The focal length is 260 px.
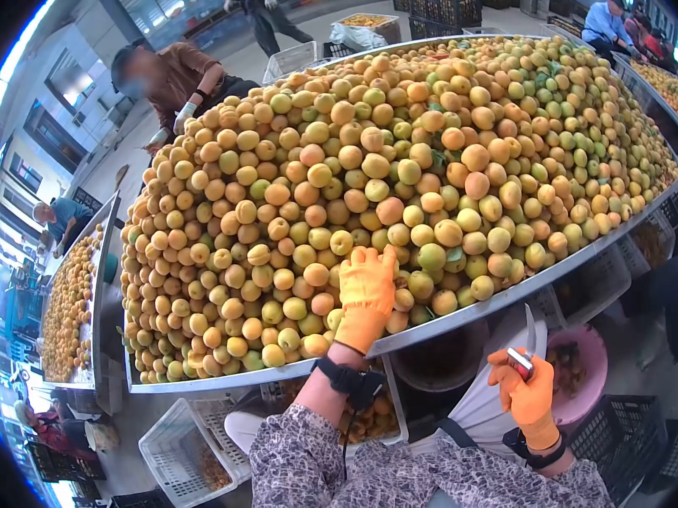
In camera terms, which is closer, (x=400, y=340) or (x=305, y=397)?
(x=305, y=397)

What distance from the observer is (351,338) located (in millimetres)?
336

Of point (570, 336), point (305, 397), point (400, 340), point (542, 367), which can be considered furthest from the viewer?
point (570, 336)

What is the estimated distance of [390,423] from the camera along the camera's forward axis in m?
0.566

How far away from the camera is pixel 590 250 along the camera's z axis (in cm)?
33.6

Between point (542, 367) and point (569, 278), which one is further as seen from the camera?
point (569, 278)

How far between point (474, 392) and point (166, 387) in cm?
70.6

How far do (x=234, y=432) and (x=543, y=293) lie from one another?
0.854 metres

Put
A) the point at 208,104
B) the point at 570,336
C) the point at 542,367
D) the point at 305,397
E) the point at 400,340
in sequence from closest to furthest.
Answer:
the point at 542,367 → the point at 305,397 → the point at 400,340 → the point at 570,336 → the point at 208,104

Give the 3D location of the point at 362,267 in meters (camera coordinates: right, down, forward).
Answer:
(0.035, 0.020, 0.384)

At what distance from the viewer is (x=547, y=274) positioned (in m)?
0.358

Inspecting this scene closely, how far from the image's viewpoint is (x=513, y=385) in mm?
211

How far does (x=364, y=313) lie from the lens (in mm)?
347

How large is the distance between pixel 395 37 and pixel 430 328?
2136 mm

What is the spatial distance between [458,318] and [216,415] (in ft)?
2.837

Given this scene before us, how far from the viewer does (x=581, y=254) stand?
0.337 metres

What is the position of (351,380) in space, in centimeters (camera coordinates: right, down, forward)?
(1.5, 17.6, 33.0)

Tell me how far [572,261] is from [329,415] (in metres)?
0.499

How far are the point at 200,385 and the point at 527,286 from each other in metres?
0.690

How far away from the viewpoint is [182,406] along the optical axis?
64.8 cm

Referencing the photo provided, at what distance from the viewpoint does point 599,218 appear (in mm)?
343

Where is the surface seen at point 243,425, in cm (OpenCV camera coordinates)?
(-21.6, 37.4, 45.0)

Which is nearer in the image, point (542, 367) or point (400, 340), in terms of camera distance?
point (542, 367)
